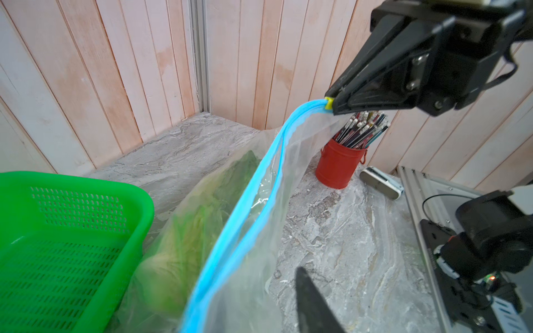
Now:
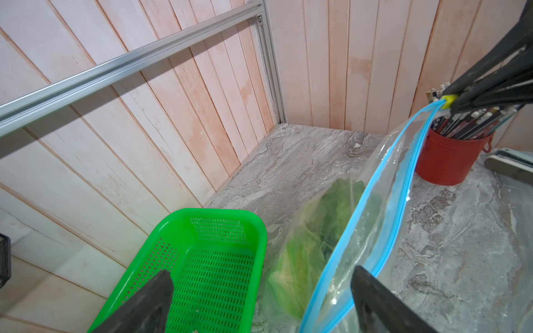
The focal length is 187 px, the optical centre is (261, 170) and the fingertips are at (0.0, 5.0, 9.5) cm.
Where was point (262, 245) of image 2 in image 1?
[139, 226]
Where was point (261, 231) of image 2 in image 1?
[145, 209]
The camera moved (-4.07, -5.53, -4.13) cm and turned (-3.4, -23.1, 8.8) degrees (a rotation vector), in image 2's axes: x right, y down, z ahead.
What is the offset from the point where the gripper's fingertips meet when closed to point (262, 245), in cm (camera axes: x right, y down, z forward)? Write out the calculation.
Match in image 1: (139, 226)
Lens distortion: small, but non-square pixels can throw off triangulation
Estimated depth ≈ 32.5 cm
Right of the camera ≈ 0.1 cm
Down from the camera ≈ 12.3 cm
Offset = (right, down, depth) − fingertips = (0.1, 12.3, 32.5) − (0.0, 5.0, 9.5) = (0.1, 7.3, 23.0) cm
If I closed now, would that point be between the fingertips? no
